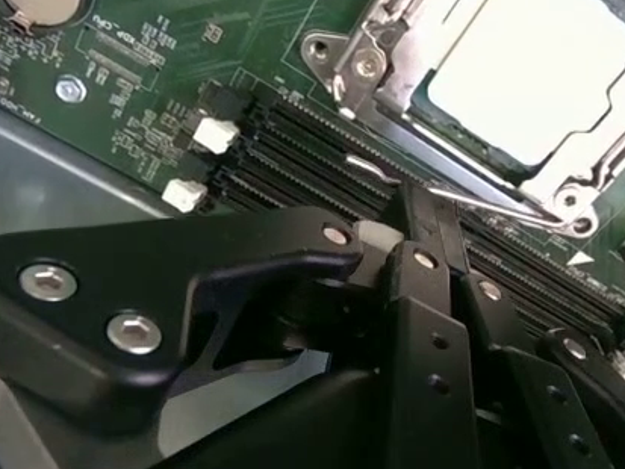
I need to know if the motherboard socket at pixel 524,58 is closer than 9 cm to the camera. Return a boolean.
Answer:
False
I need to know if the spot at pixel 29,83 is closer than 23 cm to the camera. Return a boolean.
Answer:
True
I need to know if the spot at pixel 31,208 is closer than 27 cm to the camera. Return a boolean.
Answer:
True
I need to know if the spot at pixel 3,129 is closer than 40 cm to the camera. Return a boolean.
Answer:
True
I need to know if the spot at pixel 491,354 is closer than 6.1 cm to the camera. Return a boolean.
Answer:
False
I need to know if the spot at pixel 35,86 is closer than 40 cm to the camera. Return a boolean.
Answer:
True
